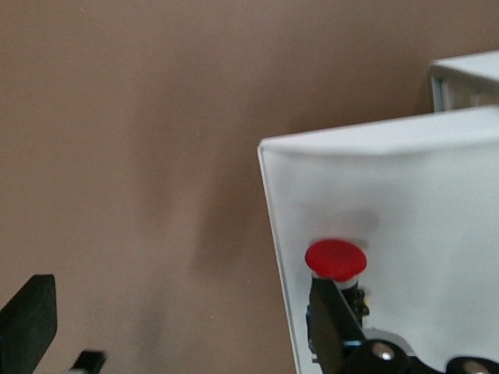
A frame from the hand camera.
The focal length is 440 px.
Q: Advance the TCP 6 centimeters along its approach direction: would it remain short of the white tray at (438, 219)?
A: Yes.
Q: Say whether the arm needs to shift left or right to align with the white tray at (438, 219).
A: Pretty sure it's right.
